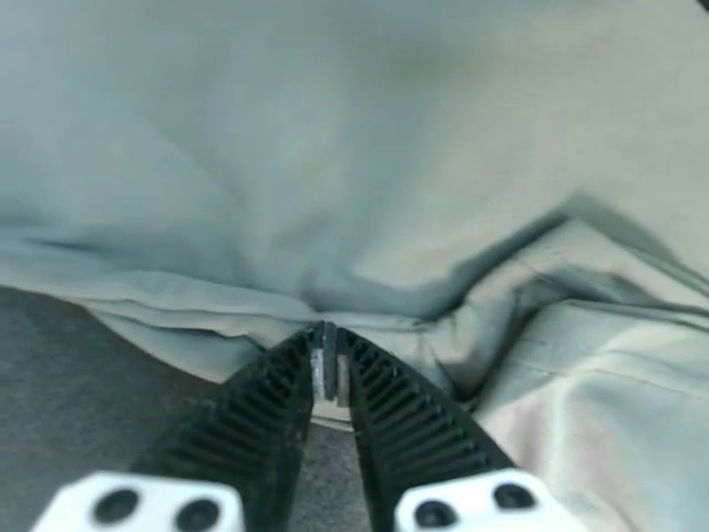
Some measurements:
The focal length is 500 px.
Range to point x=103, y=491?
76 millimetres
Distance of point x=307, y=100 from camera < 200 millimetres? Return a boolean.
True
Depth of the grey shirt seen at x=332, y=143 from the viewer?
129 millimetres
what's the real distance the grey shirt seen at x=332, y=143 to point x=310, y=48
23 millimetres
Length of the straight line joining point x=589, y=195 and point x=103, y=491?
126 millimetres
